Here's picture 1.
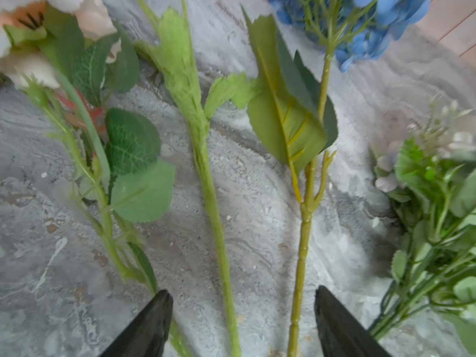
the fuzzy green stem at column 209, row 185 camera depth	157 mm
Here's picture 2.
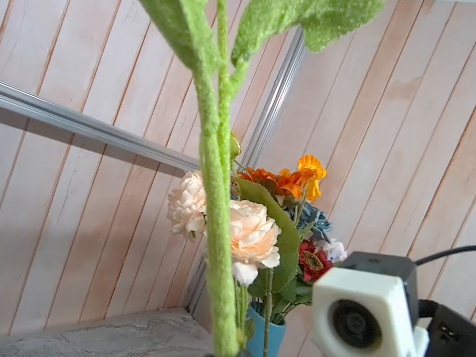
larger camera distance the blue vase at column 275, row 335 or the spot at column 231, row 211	the blue vase at column 275, row 335
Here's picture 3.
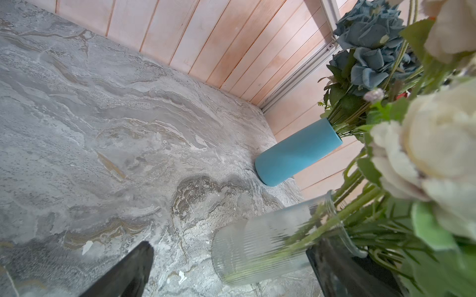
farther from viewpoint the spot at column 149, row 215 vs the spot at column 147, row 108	the spot at column 147, row 108
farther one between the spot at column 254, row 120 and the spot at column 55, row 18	the spot at column 254, row 120
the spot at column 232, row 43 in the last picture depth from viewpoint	508 mm
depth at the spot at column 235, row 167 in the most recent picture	429 mm
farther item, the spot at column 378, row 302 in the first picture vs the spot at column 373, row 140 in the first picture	the spot at column 373, row 140 in the first picture
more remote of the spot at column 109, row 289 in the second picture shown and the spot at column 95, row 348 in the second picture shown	the spot at column 109, row 289 in the second picture shown
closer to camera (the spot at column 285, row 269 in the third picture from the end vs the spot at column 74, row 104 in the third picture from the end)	the spot at column 74, row 104 in the third picture from the end
